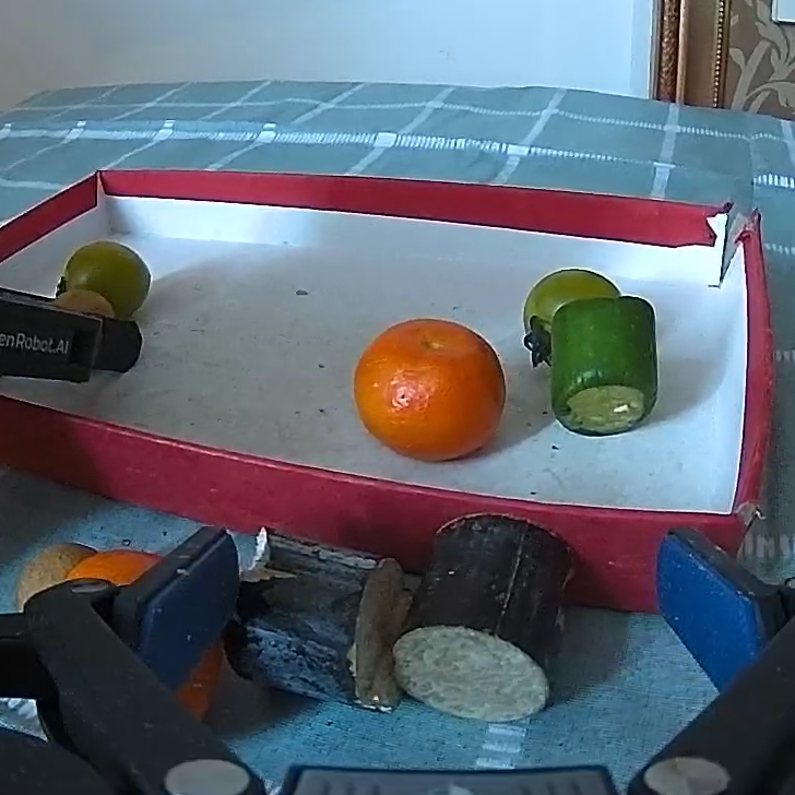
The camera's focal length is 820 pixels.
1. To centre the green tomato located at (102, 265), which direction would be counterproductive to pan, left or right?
right
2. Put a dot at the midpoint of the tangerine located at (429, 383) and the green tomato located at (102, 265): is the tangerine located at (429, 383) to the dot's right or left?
right
